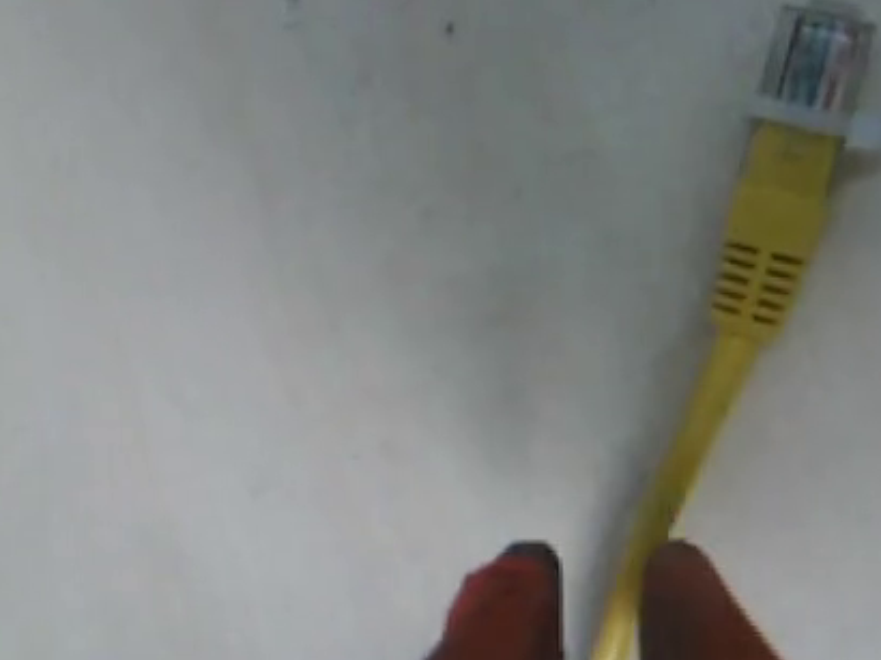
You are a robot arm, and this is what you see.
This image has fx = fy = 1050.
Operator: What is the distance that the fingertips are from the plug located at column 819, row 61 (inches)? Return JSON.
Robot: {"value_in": 2.7}
